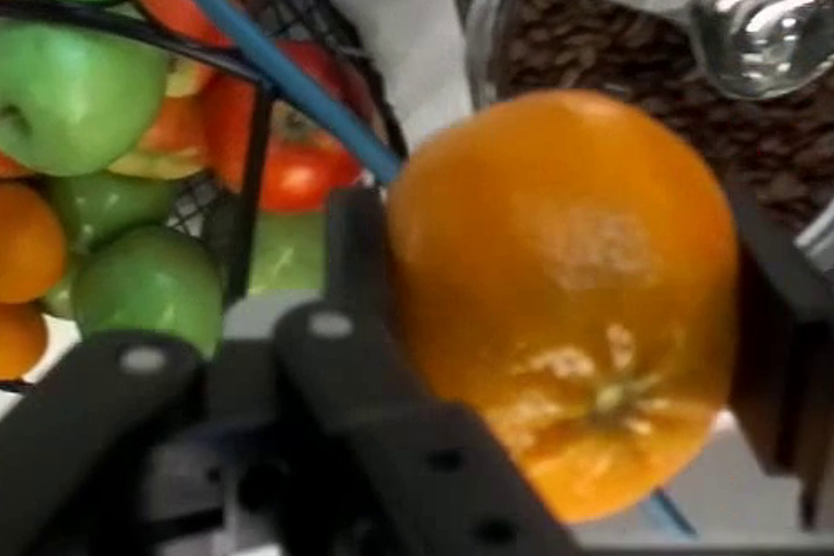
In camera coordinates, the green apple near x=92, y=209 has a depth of 57.0 cm.
